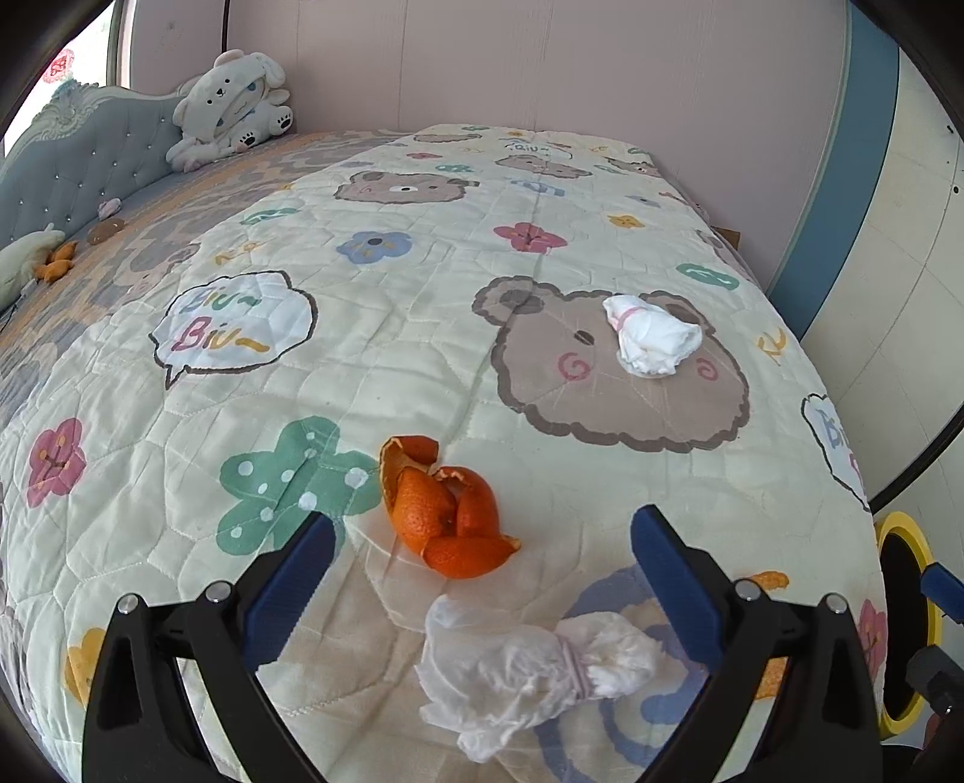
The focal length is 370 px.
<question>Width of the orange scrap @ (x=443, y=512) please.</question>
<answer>4.3cm</answer>
